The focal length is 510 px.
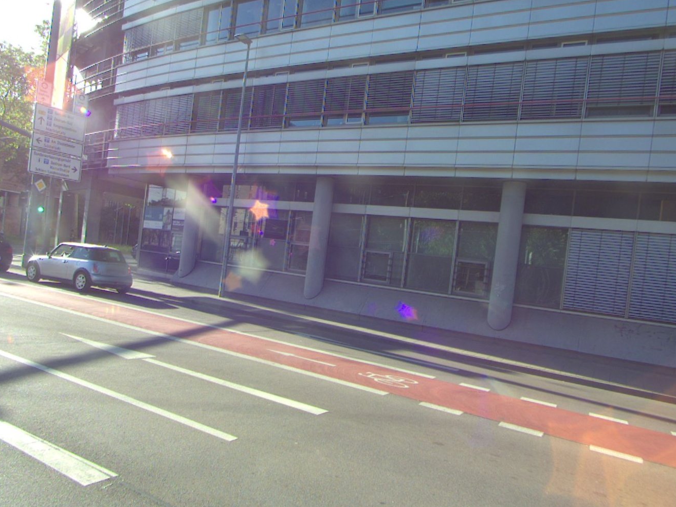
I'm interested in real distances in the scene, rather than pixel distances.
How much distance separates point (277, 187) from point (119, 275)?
21.0 feet

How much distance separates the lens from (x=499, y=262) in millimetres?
14111

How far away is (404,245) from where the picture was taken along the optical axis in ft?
54.2

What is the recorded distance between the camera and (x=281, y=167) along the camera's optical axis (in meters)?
17.2

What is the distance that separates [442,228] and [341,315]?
4091mm

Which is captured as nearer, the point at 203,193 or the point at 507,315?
the point at 507,315

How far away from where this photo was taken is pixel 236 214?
19886 mm

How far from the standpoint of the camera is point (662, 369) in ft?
40.3

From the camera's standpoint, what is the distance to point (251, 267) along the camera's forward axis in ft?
61.7

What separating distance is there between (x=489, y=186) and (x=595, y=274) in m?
3.68

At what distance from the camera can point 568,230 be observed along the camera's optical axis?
14176 mm

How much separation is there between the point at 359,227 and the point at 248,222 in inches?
189

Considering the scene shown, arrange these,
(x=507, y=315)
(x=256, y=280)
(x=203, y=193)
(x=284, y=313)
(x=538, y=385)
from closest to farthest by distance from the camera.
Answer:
(x=538, y=385)
(x=507, y=315)
(x=284, y=313)
(x=256, y=280)
(x=203, y=193)

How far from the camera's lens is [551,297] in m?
14.3

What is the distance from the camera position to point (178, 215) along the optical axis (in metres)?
22.7

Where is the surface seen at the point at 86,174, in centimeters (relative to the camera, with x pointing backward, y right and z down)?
(-2635, -1339, -402)

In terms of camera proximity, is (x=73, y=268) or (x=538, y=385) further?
(x=73, y=268)

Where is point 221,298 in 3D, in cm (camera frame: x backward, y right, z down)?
(-1730, -405, 149)

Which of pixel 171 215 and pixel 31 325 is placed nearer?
pixel 31 325

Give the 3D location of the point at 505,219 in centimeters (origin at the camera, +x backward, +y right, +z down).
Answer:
(-1412, 452, -89)

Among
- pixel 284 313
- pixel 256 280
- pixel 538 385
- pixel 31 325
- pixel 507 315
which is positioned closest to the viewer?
pixel 31 325

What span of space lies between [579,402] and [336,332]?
20.2 ft

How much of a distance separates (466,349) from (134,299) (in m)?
9.58
